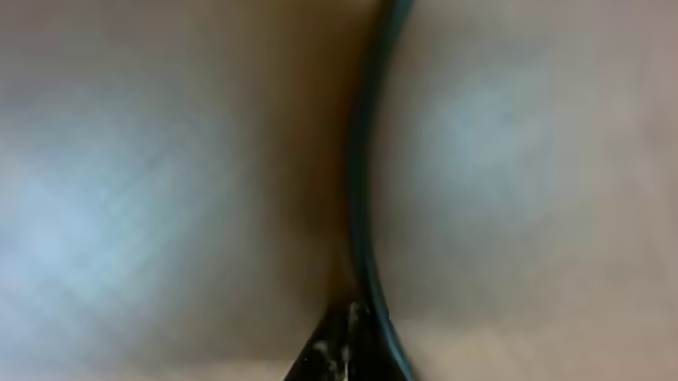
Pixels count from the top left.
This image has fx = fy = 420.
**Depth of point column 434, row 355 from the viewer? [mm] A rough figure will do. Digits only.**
101

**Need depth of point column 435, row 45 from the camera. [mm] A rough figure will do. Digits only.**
69

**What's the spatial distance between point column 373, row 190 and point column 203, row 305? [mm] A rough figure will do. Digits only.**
43

